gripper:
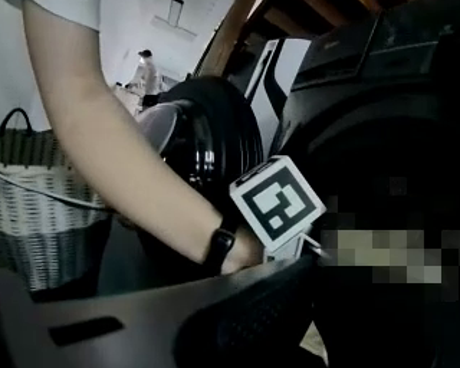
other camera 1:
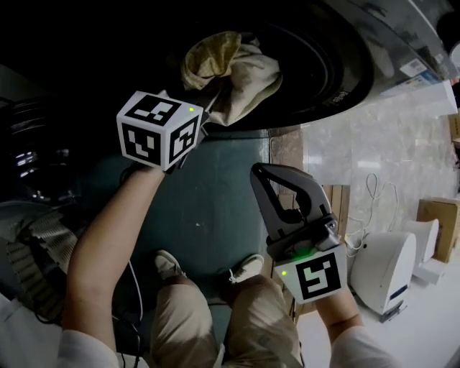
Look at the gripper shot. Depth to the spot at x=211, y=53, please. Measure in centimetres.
approximately 152.2 cm
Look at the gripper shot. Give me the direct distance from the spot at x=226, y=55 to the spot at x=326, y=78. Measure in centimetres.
approximately 148.2 cm
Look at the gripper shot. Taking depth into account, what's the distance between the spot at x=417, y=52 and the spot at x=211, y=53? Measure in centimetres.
approximately 165.2 cm
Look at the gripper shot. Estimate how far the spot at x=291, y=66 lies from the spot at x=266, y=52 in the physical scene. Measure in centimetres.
approximately 17.6 cm
